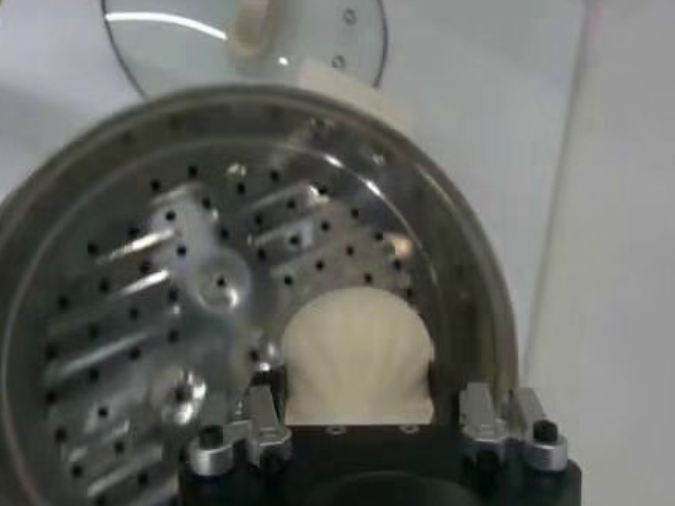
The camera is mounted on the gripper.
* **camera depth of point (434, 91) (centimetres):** 57
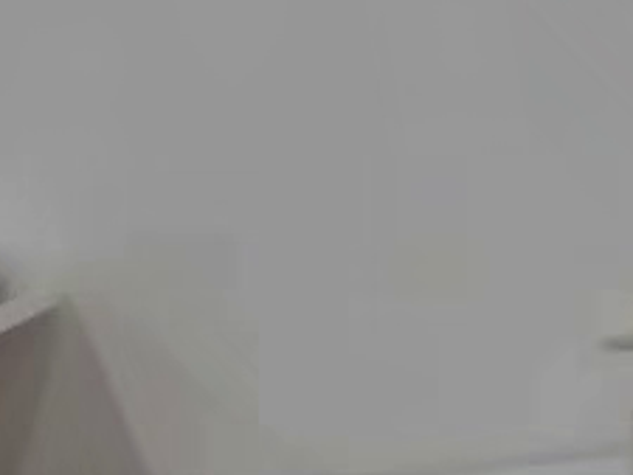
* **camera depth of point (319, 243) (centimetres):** 74
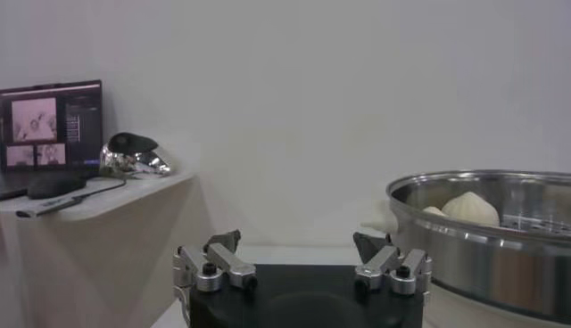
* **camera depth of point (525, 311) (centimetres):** 24
